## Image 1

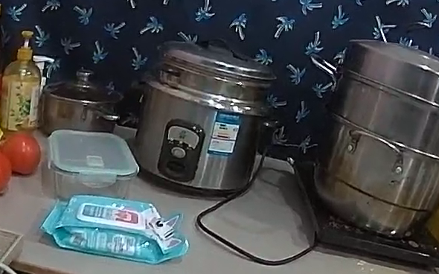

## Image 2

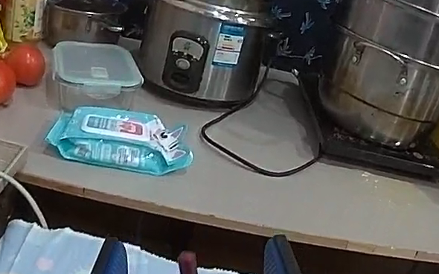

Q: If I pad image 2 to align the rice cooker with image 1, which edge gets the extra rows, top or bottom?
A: top
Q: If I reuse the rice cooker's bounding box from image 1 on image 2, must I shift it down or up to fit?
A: up
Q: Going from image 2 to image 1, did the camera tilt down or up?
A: up
